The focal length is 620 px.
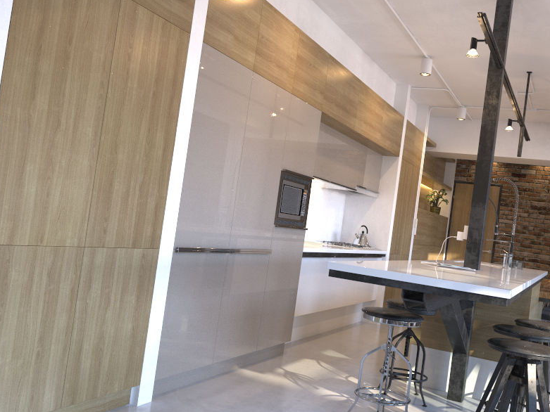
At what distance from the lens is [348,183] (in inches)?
254

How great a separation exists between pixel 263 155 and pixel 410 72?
10.4 ft

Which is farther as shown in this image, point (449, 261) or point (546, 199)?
point (546, 199)

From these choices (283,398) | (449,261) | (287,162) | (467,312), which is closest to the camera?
(283,398)

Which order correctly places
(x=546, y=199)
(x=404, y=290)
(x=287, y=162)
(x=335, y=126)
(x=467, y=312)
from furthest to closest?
(x=546, y=199), (x=335, y=126), (x=287, y=162), (x=467, y=312), (x=404, y=290)

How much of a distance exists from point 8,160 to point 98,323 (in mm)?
936

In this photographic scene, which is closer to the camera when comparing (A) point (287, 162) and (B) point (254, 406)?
(B) point (254, 406)

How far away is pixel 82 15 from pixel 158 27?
0.51 meters

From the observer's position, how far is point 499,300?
2.58 m

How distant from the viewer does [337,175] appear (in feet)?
20.1

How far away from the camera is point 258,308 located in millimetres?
4459

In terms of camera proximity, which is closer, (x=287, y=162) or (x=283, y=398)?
(x=283, y=398)

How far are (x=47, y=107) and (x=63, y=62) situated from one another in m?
0.21

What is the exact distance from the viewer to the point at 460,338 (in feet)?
13.0

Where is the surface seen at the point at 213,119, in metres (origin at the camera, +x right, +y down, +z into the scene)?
(-0.36, -0.50, 3.64)

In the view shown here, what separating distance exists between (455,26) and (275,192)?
2.16 metres

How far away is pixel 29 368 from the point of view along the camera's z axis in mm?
2624

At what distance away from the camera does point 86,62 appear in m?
2.71

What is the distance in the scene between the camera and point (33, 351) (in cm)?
263

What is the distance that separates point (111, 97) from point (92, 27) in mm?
318

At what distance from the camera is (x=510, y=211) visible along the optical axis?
33.5ft

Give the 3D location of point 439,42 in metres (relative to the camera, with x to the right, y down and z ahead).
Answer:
(1.50, -1.49, 5.63)

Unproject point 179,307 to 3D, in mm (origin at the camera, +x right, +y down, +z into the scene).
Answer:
(-540, 575, 3557)
